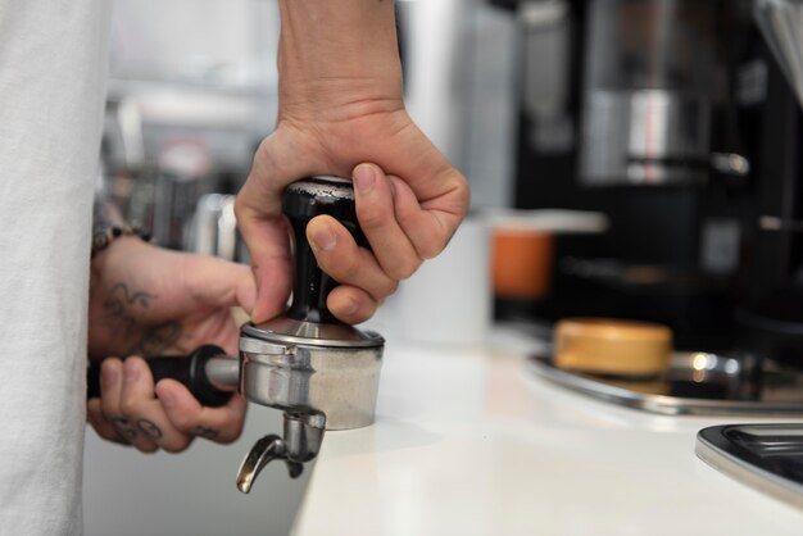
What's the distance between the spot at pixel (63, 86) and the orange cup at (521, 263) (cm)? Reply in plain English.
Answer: 77.0 centimetres
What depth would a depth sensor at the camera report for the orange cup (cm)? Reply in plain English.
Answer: Maybe 144.1 centimetres.
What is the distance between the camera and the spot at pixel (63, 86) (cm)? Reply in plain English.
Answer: I'd say 74.2 centimetres.
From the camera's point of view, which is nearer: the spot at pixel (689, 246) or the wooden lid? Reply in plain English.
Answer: The wooden lid, it seems.
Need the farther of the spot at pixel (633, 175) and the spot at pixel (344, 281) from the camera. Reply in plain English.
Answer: The spot at pixel (633, 175), by depth.
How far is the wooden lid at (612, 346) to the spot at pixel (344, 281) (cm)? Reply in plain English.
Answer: 29.4 centimetres
